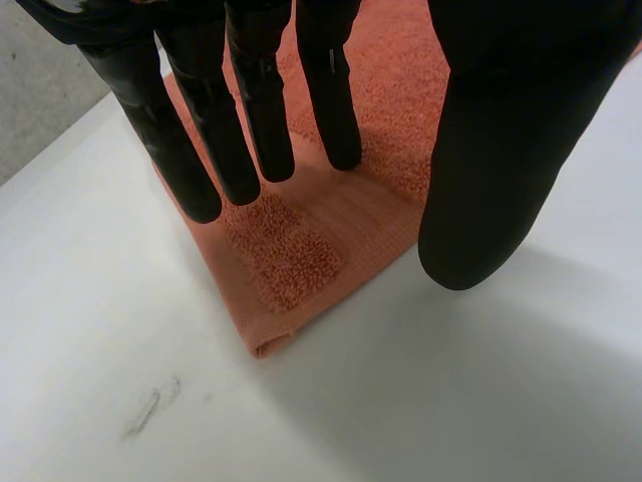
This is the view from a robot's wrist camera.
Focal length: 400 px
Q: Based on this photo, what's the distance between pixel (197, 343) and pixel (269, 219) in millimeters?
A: I'd say 57 mm.
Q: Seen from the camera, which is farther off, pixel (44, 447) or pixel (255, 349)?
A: Pixel (44, 447) lies farther out.
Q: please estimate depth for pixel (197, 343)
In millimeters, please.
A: About 145 mm from the camera.
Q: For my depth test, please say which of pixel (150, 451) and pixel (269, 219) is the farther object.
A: Pixel (269, 219) is deeper.
